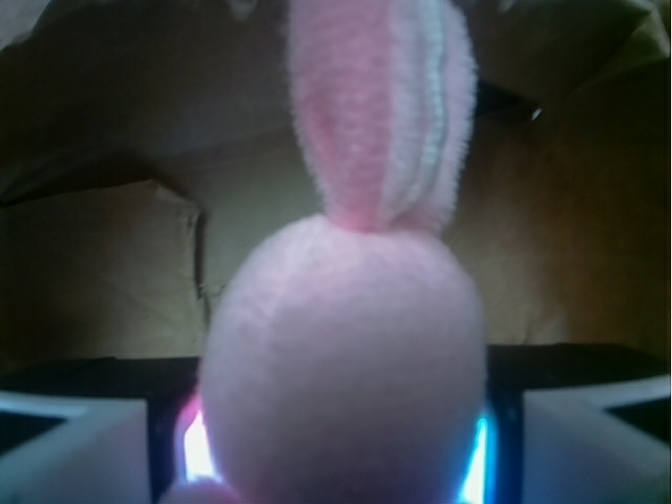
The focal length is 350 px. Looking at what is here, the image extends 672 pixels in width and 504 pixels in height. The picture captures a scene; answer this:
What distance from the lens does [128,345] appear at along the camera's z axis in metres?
0.159

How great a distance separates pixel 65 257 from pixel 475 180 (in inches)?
8.10

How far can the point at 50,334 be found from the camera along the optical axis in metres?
0.155

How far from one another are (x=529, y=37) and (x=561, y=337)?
143 mm

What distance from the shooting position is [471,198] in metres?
0.180

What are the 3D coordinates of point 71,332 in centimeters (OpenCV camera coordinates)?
(-11.7, 3.6, 15.7)

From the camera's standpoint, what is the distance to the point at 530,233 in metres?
0.173

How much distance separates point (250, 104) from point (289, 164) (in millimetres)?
34

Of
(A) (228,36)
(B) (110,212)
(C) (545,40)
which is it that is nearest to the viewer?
(C) (545,40)

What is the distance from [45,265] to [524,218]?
236mm

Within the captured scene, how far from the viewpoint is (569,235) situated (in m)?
0.156

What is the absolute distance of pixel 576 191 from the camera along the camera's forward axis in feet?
0.474

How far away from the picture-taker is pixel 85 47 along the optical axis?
100mm

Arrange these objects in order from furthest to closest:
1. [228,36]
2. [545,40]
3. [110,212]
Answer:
[110,212] → [228,36] → [545,40]

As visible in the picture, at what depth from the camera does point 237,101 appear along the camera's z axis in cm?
15.6

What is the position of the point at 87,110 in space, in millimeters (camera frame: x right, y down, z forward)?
(-92, -57, 130)

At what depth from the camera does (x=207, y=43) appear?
0.122m

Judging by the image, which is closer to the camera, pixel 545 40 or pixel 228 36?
pixel 545 40

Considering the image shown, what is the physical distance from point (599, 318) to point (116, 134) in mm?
234

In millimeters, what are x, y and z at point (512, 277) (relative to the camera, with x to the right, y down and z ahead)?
(102, 11, 180)

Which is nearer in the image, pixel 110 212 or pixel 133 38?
pixel 133 38

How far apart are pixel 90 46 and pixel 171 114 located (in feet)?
0.169

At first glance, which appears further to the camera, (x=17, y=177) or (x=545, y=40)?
(x=17, y=177)
